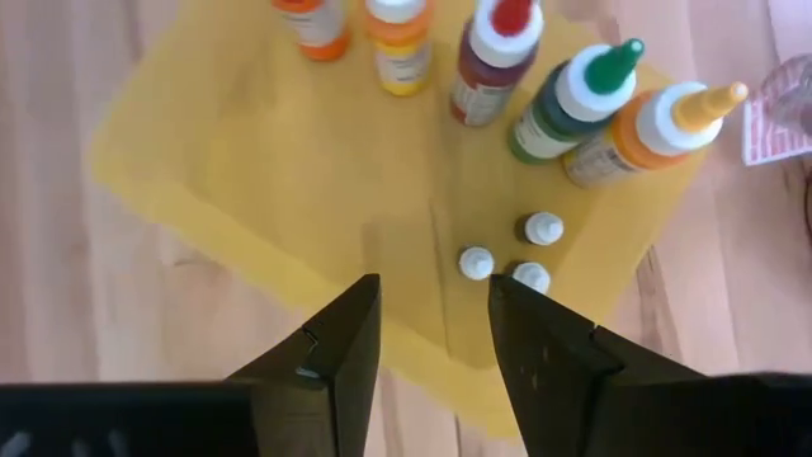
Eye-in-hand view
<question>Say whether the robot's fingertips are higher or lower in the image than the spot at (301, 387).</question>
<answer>higher</answer>
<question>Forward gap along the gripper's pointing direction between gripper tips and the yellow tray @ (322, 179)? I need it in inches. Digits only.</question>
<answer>6.2</answer>
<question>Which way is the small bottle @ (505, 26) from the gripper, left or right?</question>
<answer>right</answer>
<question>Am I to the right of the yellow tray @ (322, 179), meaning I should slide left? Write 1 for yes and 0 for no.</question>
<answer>1</answer>
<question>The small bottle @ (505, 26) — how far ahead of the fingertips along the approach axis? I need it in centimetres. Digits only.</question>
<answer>8.6</answer>
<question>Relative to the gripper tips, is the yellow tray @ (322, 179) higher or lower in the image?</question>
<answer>higher</answer>
